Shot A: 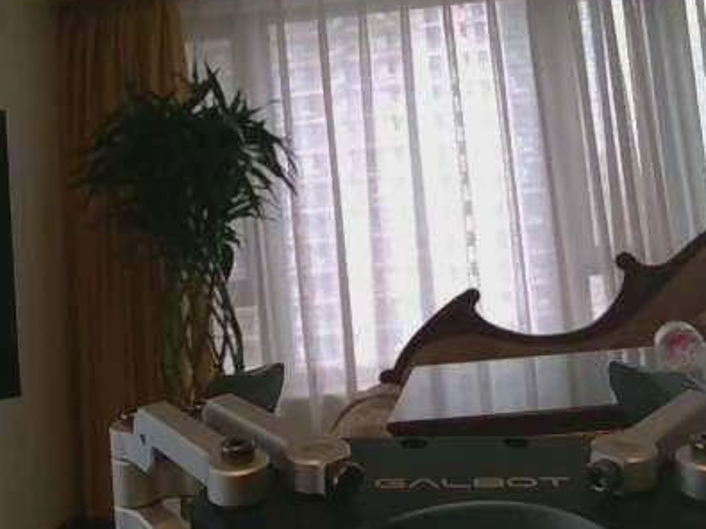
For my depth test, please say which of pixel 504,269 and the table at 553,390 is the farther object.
pixel 504,269
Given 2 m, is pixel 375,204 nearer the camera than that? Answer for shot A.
no
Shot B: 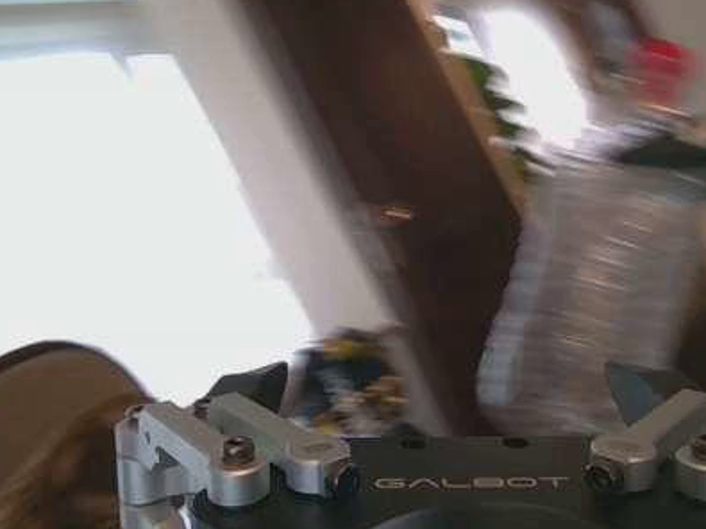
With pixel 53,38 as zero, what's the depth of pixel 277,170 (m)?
-0.39 m
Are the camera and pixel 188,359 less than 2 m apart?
no
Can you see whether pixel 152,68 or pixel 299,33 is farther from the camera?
pixel 152,68
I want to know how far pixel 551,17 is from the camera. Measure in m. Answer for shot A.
3.05 m
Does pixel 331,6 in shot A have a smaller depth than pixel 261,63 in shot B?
no
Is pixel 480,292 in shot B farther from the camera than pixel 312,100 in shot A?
no
